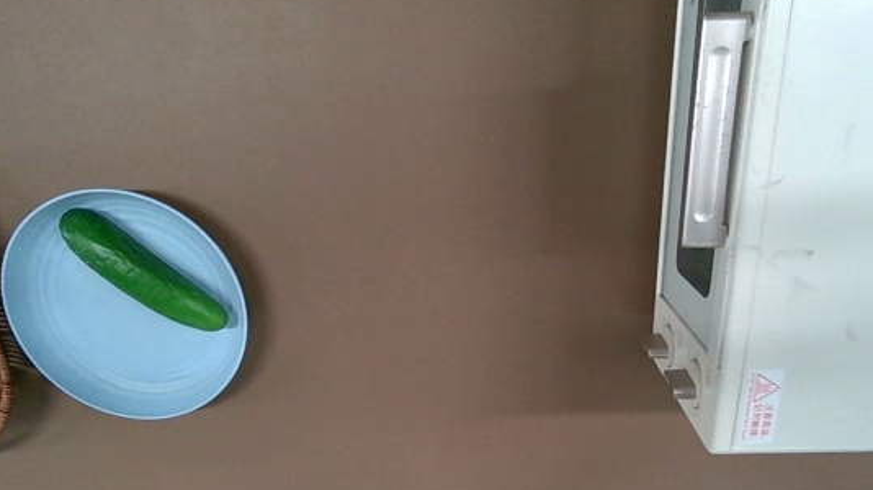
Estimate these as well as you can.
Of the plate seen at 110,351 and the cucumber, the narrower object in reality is the cucumber.
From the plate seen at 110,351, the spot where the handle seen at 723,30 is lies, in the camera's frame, 49.6 cm to the right, 18.9 cm up and 26.7 cm back.
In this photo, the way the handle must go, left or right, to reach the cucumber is left.
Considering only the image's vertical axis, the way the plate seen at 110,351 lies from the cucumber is down.
